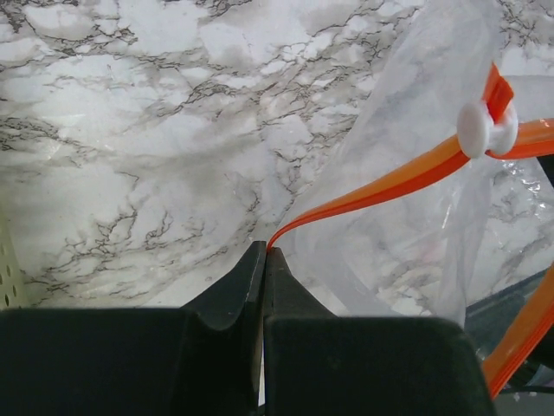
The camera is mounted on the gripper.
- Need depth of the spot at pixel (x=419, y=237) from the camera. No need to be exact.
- about 0.38 metres
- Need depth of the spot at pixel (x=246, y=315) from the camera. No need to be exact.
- about 0.08 metres
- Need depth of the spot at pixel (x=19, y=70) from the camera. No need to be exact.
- about 0.23 metres
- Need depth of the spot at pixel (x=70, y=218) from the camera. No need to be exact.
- about 0.25 metres
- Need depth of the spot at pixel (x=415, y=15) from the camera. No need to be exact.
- about 0.34 metres
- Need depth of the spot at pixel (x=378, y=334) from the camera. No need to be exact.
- about 0.03 metres
